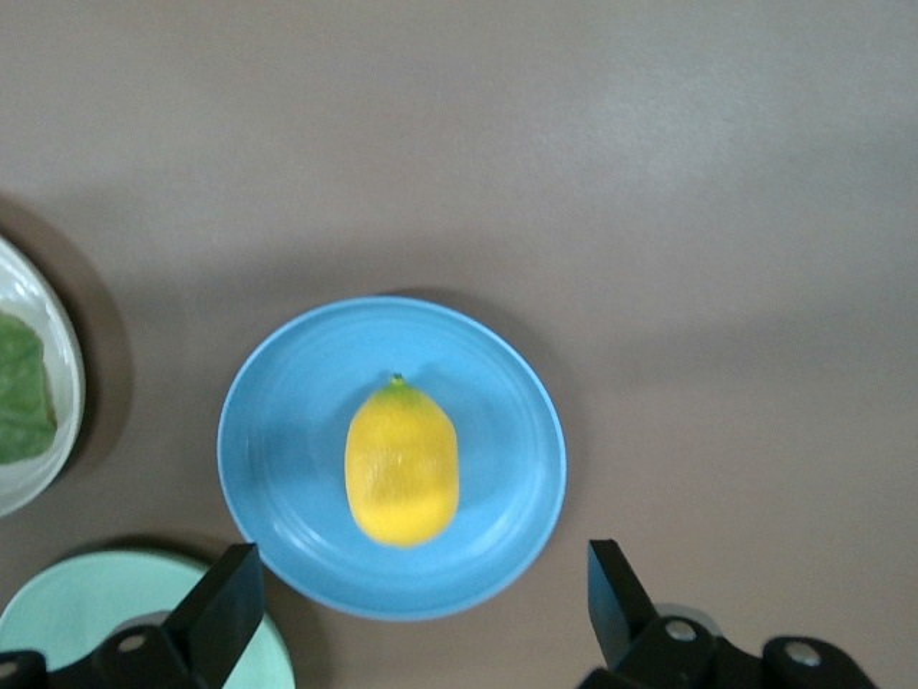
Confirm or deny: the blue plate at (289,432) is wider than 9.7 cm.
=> Yes
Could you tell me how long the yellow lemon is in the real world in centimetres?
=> 8.7 cm
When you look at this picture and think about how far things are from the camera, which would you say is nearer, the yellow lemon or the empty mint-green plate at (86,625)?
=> The yellow lemon
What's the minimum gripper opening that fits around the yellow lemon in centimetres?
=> 5.9 cm
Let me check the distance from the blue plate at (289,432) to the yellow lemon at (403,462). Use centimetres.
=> 9.1 cm
